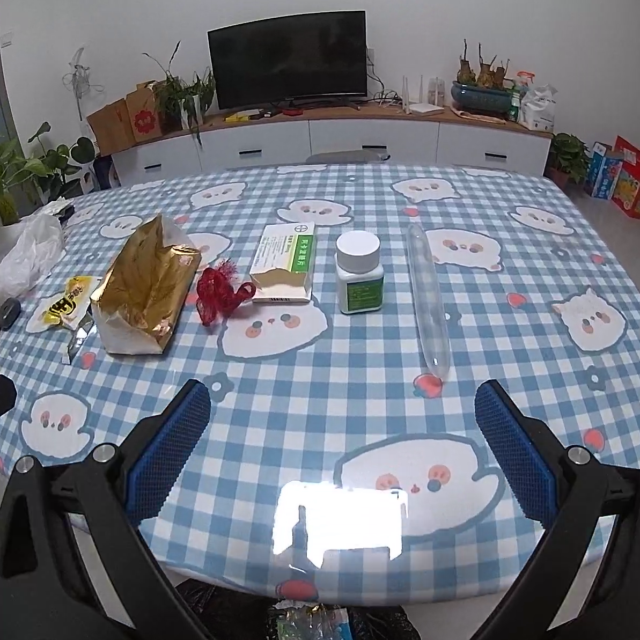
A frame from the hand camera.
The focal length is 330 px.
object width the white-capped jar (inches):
1.6
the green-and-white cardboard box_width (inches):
2.5
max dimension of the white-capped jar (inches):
2.9
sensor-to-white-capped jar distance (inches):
10.6
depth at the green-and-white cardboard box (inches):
12.7
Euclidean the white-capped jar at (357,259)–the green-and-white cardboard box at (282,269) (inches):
3.6
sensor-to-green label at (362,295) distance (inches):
11.6
